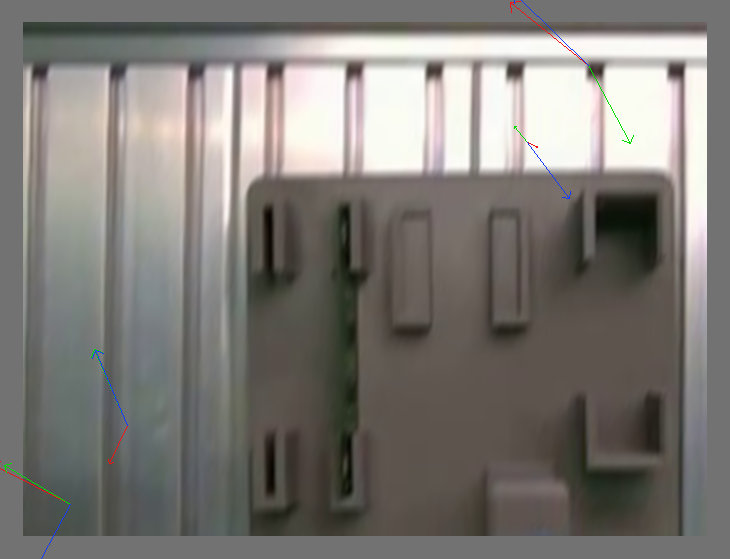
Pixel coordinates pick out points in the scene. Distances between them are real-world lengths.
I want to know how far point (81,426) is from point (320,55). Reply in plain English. The segment joining point (81,426) and point (320,55) has a length of 21.8 cm.
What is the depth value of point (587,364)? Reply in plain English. The estimated depth of point (587,364) from the camera is 45.6 cm.
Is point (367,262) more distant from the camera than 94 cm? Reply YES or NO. NO
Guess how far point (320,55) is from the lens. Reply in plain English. From the lens, point (320,55) is about 49.6 cm away.
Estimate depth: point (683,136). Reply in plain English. The camera depth at point (683,136) is 47.1 cm.
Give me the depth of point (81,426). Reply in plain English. From the look of it, point (81,426) is 49.9 cm from the camera.
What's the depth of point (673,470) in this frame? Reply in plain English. Seen from the camera, point (673,470) lies at a depth of 44.9 cm.
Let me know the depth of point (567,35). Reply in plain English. Looking through the camera, point (567,35) is about 48.1 cm away.
